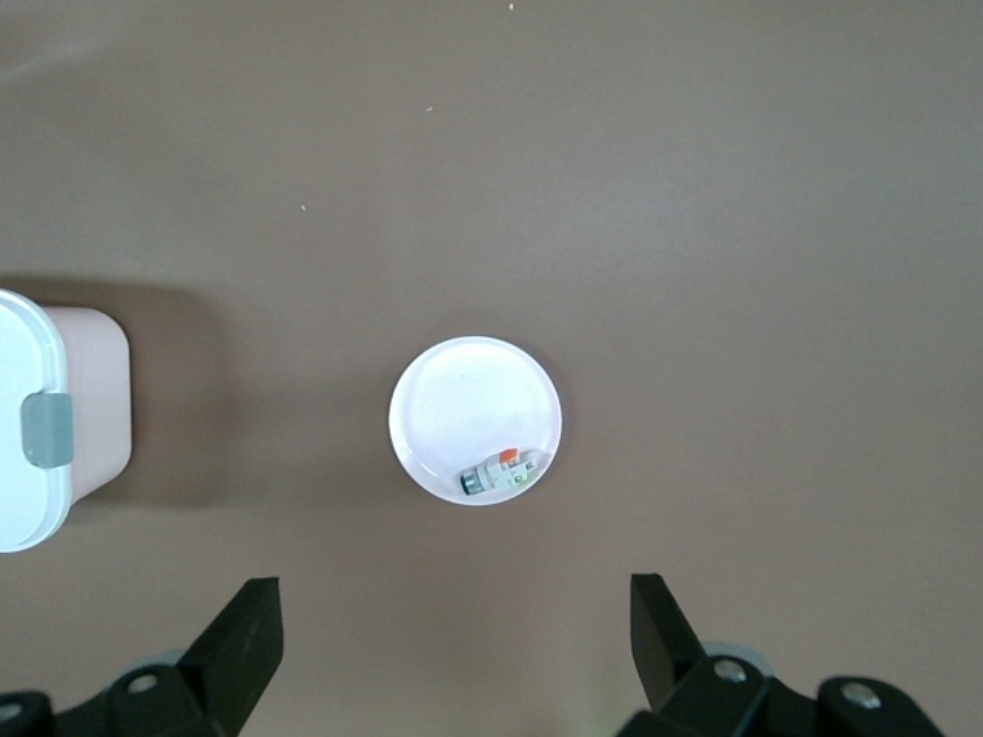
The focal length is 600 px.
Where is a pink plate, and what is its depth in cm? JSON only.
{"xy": [463, 401], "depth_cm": 65.0}
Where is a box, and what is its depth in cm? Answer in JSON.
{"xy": [40, 424], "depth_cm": 50.5}
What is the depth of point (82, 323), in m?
0.58
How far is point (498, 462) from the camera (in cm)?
63.9
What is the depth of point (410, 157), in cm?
61.8
